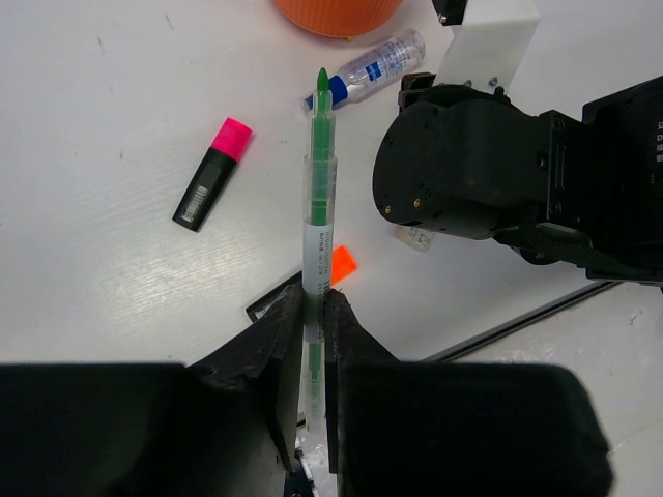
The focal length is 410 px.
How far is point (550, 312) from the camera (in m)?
0.409
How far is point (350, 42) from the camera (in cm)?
40.0
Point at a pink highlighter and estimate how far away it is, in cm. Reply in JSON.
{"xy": [226, 149], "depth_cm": 35.5}
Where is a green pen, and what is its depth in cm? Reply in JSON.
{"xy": [318, 161], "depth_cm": 11.6}
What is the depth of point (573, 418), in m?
0.032
